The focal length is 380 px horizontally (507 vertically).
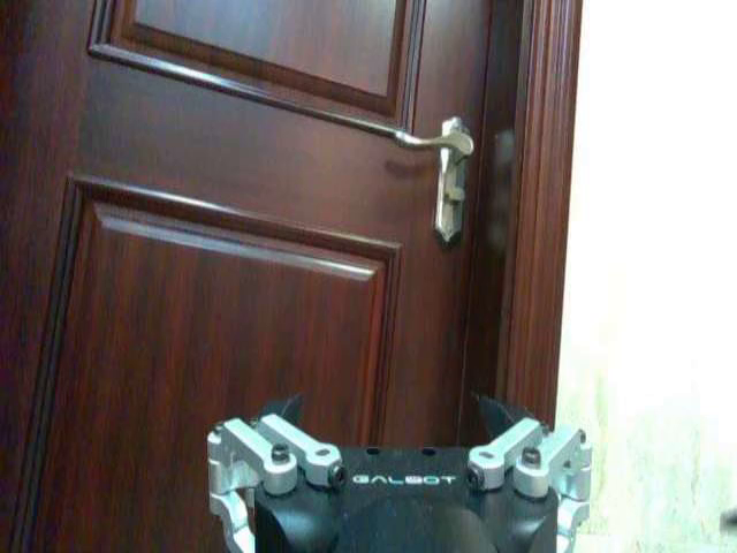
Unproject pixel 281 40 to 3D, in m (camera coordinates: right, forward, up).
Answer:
(-0.127, 0.539, 0.265)

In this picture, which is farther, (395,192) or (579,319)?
(395,192)

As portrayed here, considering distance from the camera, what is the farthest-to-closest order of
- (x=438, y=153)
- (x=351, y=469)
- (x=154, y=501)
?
(x=438, y=153), (x=154, y=501), (x=351, y=469)

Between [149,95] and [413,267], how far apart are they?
399 millimetres

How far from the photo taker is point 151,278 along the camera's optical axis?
0.492 meters

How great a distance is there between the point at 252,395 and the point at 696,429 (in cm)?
60.6

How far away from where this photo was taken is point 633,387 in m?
0.502

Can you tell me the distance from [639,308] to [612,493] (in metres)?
0.188

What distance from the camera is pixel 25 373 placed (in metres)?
0.456

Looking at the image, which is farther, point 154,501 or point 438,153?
point 438,153

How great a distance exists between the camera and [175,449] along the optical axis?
48.9 centimetres

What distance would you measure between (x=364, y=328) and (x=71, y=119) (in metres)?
0.427

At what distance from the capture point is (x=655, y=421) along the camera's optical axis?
1.657 ft

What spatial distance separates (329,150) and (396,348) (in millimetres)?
235

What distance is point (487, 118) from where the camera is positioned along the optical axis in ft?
1.900

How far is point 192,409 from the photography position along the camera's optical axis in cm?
49.5

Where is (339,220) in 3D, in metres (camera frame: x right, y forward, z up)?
(-0.045, 0.540, 0.071)

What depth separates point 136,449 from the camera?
1.574 ft

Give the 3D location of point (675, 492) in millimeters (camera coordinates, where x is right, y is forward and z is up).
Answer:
(409, 504, -205)

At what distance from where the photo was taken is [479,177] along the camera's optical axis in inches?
22.67

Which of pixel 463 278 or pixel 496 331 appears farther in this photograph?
pixel 463 278

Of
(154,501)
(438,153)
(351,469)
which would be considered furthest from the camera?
(438,153)

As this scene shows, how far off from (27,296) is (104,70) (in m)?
0.232
